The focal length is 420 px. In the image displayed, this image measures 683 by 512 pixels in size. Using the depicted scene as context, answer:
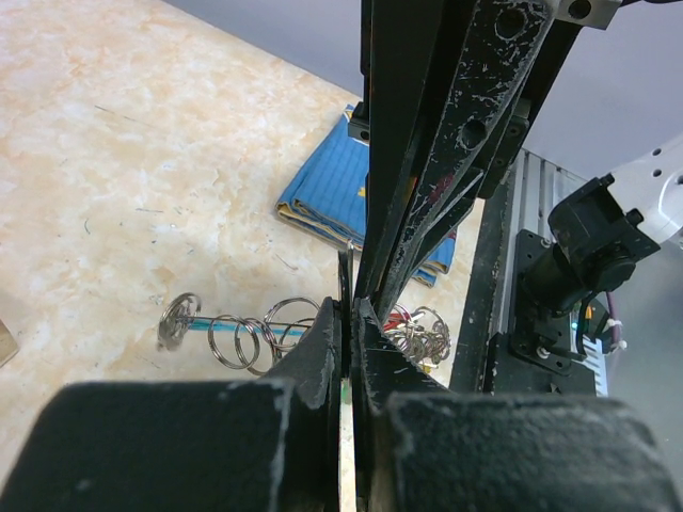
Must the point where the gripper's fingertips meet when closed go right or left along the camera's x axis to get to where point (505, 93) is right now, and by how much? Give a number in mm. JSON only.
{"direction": "right", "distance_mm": 43}

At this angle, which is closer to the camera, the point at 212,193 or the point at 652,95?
the point at 212,193

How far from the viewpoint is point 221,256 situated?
39.6 centimetres

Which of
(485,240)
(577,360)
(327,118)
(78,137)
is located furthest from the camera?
(327,118)

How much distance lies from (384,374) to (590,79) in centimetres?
67.4

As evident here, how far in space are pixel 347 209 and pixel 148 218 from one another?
199 millimetres

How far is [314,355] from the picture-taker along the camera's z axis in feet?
0.30

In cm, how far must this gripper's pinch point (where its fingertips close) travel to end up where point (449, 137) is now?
6.7

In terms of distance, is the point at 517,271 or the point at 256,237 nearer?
the point at 256,237

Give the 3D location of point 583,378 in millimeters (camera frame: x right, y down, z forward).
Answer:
(245, 126, 428)

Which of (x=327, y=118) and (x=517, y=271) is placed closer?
(x=517, y=271)

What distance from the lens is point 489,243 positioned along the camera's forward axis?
0.55 m

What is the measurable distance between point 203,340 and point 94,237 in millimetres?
140

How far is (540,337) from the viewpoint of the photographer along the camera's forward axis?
1.409 feet

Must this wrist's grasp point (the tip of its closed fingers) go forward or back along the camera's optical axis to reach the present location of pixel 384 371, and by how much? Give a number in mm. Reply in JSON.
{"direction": "back", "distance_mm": 66}

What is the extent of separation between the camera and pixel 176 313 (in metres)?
0.35

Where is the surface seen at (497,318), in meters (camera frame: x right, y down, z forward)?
(0.166, 0.068, 0.458)

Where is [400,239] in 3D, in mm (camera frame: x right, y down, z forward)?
(19, -6, 150)

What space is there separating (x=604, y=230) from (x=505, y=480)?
1.333ft

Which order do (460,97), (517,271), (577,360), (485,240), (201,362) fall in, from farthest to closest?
(485,240)
(517,271)
(577,360)
(201,362)
(460,97)

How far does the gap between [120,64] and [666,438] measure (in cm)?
75.5

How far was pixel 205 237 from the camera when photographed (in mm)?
404

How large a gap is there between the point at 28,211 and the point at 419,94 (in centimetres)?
38.9

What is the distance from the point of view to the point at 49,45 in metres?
0.50

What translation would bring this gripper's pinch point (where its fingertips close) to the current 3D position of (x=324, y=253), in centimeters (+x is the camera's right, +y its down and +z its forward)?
(-2.4, -2.3, 28.8)

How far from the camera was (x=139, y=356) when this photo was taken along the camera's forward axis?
0.32 m

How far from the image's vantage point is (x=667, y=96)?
1.892ft
